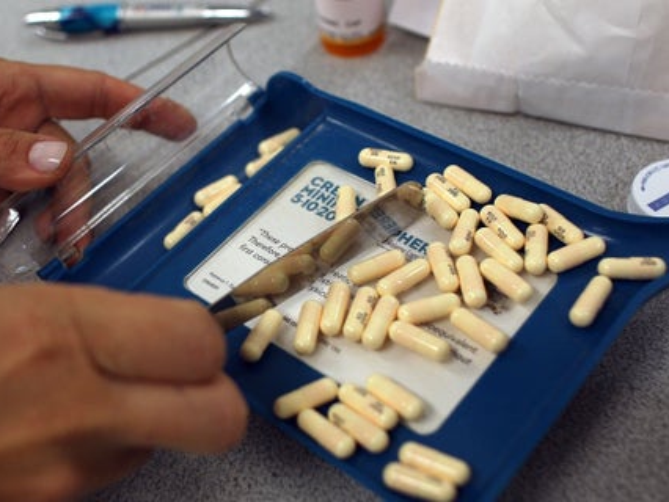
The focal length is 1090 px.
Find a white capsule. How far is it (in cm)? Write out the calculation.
Pixel: (632, 267)
Edge pixels: (599, 267), (665, 267)
Size in the image = 665 − 599 = 66 px
True size ≈ 1.9 cm
Distance from the camera = focal length × true size / size in the image = 1090 × 1.9 / 66 = 31.4 cm
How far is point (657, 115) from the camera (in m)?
0.377
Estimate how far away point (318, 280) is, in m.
0.348
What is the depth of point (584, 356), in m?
0.308
